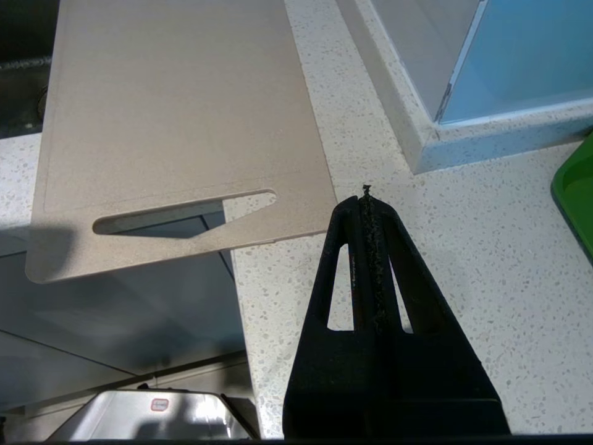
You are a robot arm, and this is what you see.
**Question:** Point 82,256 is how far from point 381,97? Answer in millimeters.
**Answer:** 307 mm

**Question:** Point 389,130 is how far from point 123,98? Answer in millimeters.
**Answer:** 270 mm

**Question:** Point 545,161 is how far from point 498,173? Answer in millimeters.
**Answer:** 51 mm

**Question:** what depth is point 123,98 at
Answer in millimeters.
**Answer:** 418 mm

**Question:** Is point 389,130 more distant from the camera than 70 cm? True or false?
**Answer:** false

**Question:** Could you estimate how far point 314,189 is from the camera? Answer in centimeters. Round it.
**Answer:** 36 cm

